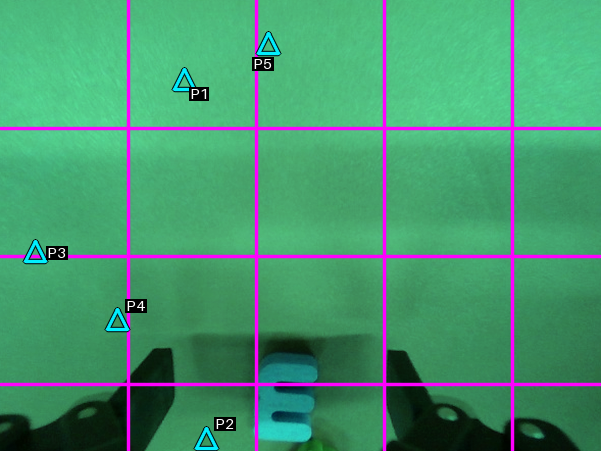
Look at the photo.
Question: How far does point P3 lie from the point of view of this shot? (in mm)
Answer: 152 mm

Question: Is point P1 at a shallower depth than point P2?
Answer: Yes

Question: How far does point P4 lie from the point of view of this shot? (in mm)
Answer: 158 mm

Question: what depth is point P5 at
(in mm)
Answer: 137 mm

